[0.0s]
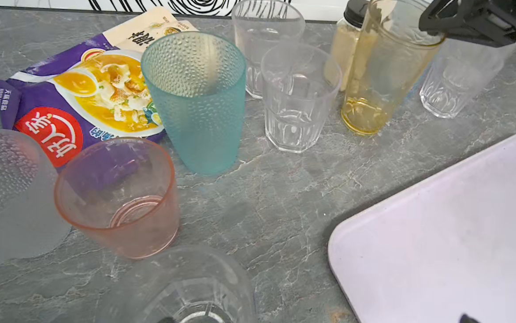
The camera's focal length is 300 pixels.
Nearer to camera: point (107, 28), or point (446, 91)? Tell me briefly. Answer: Point (446, 91) is nearer the lens.
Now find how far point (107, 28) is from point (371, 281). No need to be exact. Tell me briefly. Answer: Straight line: 0.46 m.
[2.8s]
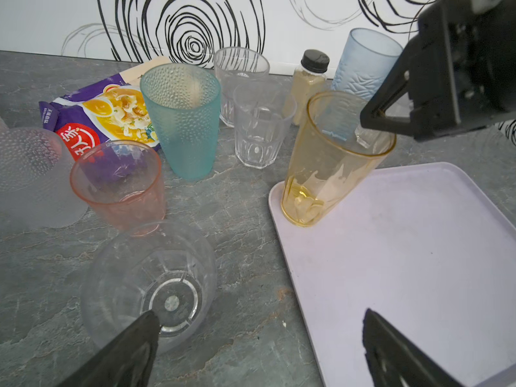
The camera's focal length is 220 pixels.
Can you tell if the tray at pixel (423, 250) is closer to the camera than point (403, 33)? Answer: yep
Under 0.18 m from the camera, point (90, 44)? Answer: nope
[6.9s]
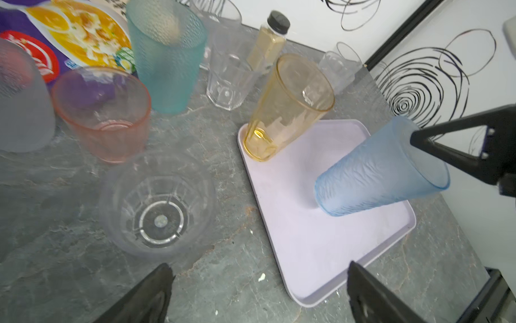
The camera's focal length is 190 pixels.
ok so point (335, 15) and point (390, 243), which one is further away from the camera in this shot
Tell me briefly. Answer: My answer is point (335, 15).
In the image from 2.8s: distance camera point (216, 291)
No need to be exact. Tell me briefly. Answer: Depth: 0.23 m.
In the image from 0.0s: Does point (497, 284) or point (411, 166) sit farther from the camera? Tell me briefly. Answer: The more distant is point (411, 166).
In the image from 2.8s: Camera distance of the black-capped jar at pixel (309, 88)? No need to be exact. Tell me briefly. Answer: About 0.35 m.
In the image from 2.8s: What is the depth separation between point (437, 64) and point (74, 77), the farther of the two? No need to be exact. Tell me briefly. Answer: It's 0.26 m deeper.
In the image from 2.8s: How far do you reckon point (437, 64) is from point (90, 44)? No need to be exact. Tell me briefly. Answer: The distance is about 0.57 m.
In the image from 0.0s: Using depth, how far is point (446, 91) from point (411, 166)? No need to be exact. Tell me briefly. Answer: Looks like 0.12 m.
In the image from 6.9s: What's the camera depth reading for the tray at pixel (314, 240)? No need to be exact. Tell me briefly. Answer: Roughly 0.30 m from the viewpoint.
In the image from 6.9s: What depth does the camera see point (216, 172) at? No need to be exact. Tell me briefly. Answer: Somewhere near 0.28 m.
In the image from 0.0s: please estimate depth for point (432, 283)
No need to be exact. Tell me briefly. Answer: About 0.26 m from the camera.
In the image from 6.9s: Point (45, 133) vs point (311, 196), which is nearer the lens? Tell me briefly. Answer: Point (45, 133), it seems.
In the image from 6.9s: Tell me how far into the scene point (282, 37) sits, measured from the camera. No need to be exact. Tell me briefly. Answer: It's about 0.36 m away.
